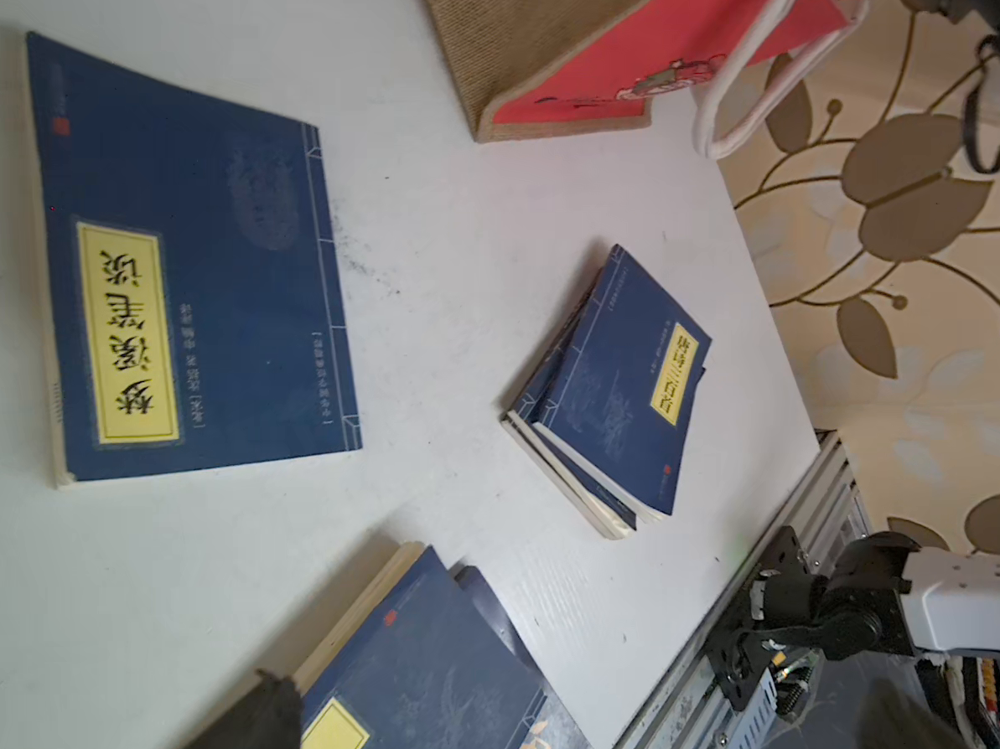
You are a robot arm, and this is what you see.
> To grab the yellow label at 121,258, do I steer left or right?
Left
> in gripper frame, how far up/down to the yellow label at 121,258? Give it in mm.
24 mm up
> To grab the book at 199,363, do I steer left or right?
Left
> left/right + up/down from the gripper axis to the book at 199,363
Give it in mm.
182 mm left / 22 mm down
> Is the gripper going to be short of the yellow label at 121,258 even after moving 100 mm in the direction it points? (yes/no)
Yes
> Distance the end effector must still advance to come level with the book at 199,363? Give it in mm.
183 mm
